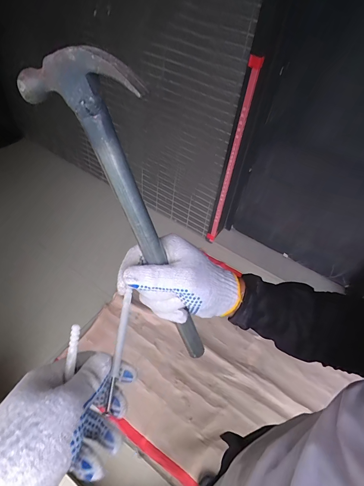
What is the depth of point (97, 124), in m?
0.29
